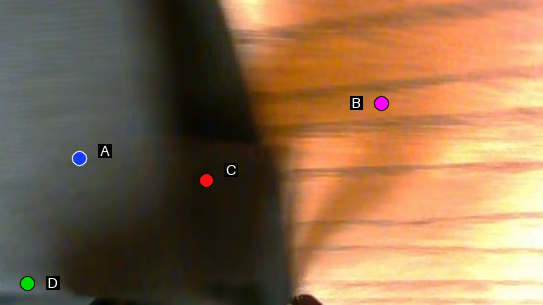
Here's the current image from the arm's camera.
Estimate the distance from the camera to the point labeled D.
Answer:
10.5 cm
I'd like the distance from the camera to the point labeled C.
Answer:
9.4 cm
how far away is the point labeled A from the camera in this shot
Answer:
9.0 cm
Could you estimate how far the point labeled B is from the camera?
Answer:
8.8 cm
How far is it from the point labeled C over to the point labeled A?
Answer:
2.7 cm
